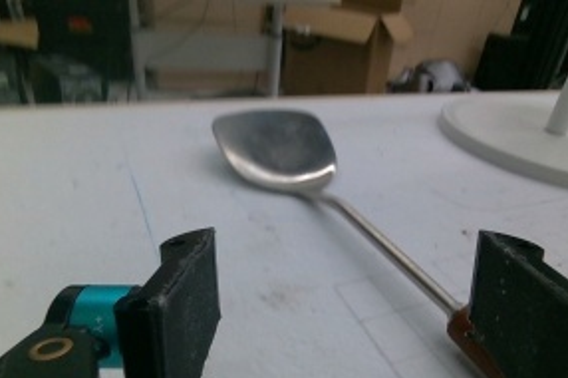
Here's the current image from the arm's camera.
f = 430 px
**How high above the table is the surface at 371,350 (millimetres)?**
0 mm.

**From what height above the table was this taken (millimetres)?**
127 mm.

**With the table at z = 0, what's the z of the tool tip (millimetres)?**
60 mm.

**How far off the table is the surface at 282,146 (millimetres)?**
18 mm.

